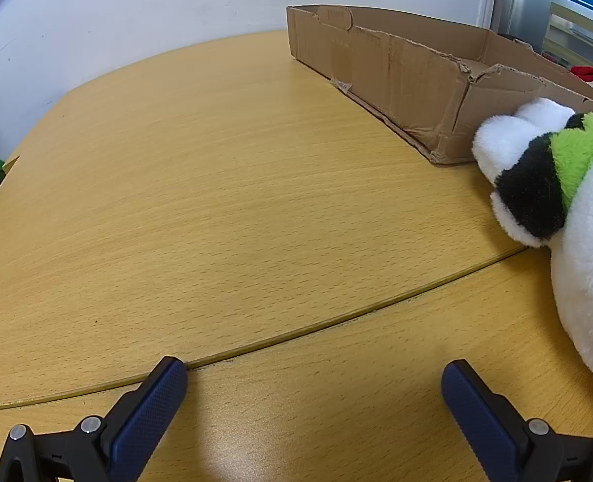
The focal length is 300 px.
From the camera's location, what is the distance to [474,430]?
0.070 m

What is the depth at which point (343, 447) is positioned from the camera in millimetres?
97

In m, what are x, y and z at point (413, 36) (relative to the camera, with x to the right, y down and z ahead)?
(0.167, -0.311, 0.352)

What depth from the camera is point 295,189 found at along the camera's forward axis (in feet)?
0.632

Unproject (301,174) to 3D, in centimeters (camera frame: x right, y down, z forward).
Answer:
(0.3, -4.6, 20.3)

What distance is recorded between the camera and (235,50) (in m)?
0.461

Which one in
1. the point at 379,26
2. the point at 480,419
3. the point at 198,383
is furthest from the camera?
the point at 379,26

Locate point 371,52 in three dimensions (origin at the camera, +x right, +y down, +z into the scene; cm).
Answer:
(6.3, -17.0, 22.7)

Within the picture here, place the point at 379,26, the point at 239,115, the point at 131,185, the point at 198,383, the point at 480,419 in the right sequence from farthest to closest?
1. the point at 379,26
2. the point at 239,115
3. the point at 131,185
4. the point at 198,383
5. the point at 480,419

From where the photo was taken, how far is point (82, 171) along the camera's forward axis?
9.19 inches

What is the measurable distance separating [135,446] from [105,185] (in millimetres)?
214

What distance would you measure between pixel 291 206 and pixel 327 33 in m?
0.237

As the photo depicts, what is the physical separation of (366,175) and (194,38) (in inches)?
23.62

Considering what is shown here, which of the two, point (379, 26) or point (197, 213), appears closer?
point (197, 213)

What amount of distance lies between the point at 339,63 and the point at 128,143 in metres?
0.233

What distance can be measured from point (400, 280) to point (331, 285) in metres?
0.035

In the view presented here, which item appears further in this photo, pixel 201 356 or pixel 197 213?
pixel 197 213

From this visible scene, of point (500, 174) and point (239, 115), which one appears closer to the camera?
point (500, 174)

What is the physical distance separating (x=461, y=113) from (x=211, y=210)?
17.6 centimetres

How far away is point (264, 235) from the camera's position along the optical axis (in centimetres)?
16.8

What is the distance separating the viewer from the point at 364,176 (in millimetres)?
199

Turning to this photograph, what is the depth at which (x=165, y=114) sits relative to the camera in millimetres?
289

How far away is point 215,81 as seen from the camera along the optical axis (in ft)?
1.135
